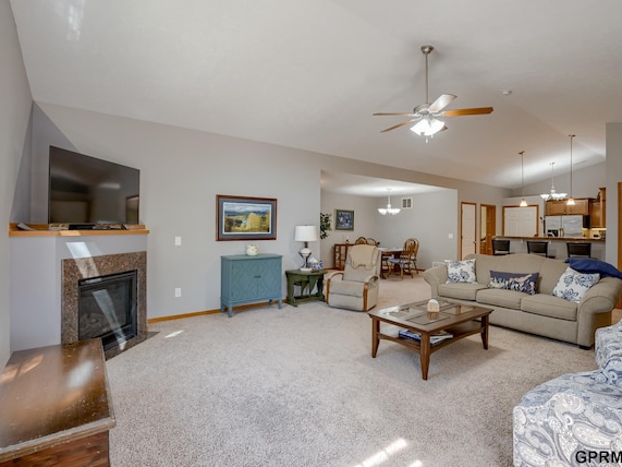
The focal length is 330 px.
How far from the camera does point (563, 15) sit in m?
2.66

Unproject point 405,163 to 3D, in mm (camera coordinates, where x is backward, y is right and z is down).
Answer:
(-6771, 1893, -1411)

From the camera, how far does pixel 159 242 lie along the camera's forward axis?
4.16 meters

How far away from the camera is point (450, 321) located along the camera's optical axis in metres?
2.94

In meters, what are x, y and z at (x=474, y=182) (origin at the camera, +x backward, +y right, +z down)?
(-9.04, 4.34, -1.35)

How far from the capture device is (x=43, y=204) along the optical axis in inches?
129

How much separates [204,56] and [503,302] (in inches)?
166

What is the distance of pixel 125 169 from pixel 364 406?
3324mm

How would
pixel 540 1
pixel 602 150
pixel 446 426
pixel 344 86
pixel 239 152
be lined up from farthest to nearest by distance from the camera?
pixel 602 150 → pixel 239 152 → pixel 344 86 → pixel 540 1 → pixel 446 426

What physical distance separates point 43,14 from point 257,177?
2.94 metres

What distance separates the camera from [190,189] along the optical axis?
173 inches

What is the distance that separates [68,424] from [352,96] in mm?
4033

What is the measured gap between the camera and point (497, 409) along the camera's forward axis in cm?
227

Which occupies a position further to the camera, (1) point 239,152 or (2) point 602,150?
(2) point 602,150

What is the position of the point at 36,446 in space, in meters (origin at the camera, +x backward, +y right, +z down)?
(-1.16, -0.98, 0.76)

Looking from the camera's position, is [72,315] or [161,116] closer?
[72,315]

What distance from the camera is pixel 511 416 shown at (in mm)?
2197

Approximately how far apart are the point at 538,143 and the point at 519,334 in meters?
4.41

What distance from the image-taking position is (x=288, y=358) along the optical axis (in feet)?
10.2

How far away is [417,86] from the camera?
4.06 meters

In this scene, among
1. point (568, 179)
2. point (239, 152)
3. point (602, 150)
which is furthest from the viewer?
point (568, 179)

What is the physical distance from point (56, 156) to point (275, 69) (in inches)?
86.8

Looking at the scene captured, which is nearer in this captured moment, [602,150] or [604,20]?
[604,20]
